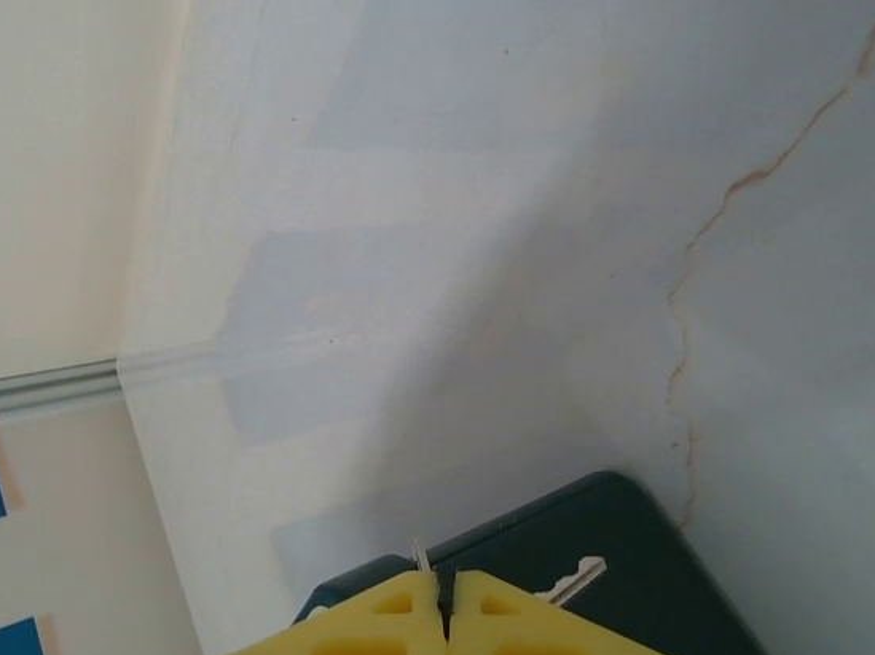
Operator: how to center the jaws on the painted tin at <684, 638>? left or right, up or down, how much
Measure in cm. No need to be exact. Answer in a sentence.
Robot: Pointing the fingers straight at the painted tin at <684, 638> calls for a shift of 5 centimetres to the right and 3 centimetres down.
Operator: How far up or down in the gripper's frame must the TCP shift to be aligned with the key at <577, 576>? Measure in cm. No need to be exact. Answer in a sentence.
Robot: In the tool frame, the vertical correction needed to align with the key at <577, 576> is 2 centimetres down.
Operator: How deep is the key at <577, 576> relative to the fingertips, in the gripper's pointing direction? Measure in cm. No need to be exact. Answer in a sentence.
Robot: The approach depth from the fingertips to the key at <577, 576> is about 3 centimetres.
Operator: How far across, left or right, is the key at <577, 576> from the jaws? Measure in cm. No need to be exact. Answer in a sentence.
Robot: In the left-right direction, the key at <577, 576> is displaced from the claw by 3 centimetres to the right.
